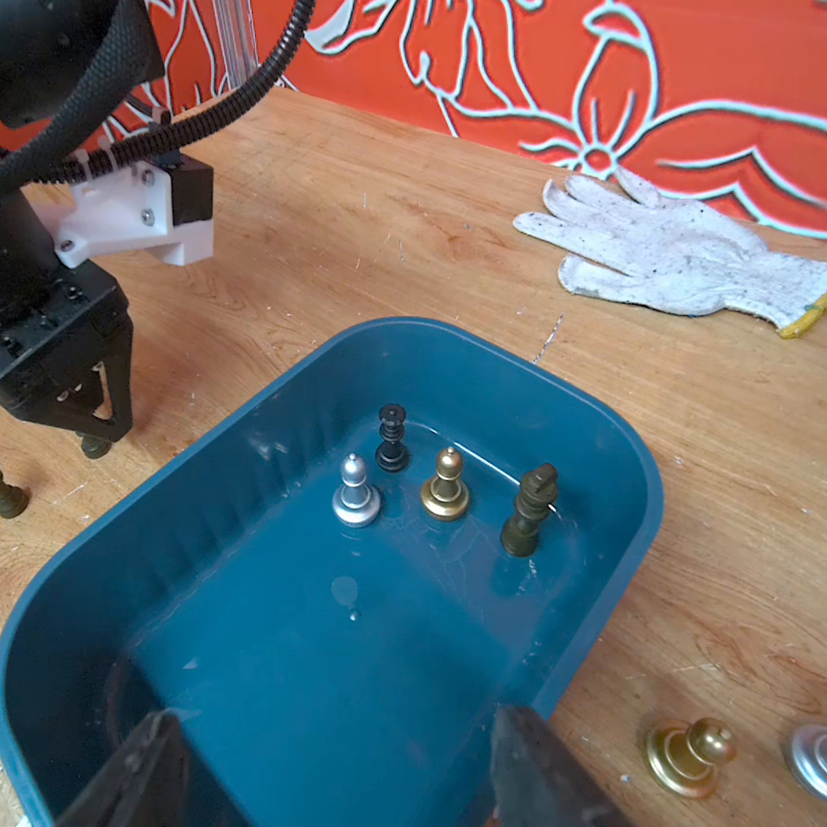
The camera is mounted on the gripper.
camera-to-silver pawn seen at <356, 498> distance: 28 cm.
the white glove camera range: 38 cm.
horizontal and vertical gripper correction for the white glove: 25 cm to the right / 2 cm up.
